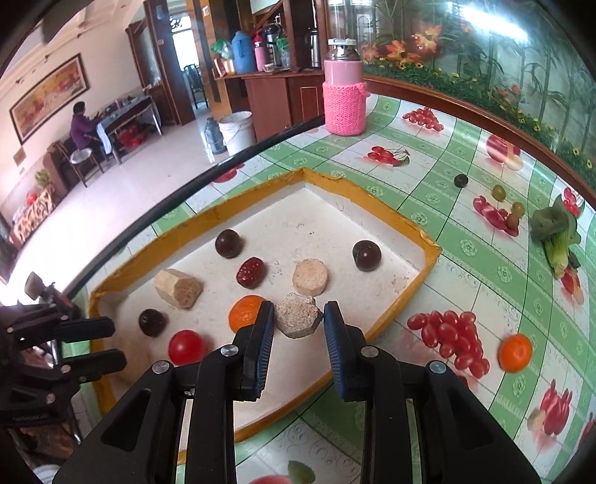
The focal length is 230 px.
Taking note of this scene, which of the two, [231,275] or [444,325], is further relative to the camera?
[231,275]

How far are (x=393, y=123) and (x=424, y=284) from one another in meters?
0.386

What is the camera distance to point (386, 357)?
0.073m

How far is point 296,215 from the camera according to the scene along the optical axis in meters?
0.255

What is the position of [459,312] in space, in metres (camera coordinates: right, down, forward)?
(0.149, 0.058, 0.164)

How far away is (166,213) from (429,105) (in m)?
1.147

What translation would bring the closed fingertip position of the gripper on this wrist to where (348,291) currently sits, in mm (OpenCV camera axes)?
(44, 0, 62)

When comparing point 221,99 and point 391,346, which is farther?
point 221,99

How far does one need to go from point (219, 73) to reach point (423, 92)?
1.549 metres

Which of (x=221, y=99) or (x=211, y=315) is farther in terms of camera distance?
(x=221, y=99)

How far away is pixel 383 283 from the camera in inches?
7.53

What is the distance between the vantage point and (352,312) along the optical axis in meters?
0.179

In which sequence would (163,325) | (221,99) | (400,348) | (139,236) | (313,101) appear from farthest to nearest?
(221,99)
(313,101)
(139,236)
(163,325)
(400,348)

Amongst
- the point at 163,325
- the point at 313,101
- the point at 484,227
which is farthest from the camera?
the point at 313,101

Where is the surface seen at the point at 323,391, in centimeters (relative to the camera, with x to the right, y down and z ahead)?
(2.0, 10.4, 14.3)

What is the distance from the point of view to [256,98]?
135.4 cm

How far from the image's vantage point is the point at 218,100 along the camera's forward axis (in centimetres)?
174.9

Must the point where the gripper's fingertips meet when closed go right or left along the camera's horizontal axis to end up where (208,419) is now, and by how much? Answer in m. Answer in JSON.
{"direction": "left", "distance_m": 0.025}

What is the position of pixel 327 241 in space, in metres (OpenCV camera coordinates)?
(0.032, -0.008, 0.228)

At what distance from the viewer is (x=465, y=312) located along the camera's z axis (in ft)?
0.533

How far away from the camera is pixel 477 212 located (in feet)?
0.778

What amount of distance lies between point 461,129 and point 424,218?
0.294 metres

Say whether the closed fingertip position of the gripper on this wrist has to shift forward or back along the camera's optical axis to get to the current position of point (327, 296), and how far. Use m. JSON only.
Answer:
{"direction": "forward", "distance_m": 0.062}

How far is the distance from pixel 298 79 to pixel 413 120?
1031 mm

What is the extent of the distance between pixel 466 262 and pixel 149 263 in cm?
33.7

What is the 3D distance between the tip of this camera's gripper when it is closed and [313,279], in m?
0.059

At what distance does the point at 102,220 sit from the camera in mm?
1632
